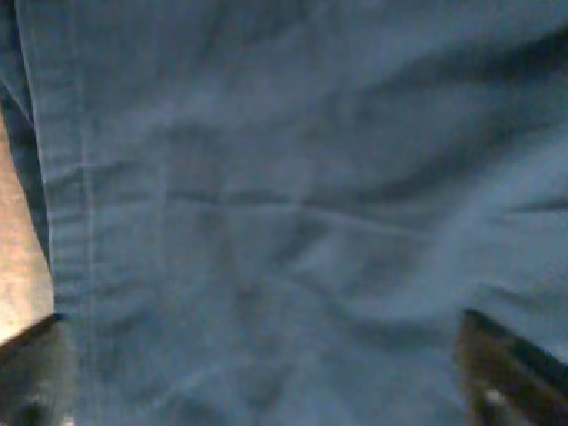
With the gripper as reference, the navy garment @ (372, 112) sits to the right.
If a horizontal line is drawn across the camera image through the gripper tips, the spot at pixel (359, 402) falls below it.
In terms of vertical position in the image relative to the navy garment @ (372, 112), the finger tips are further down.
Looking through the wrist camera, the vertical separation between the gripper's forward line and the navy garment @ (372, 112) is 1.6 cm up.
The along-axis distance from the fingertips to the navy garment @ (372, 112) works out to 9.6 cm.
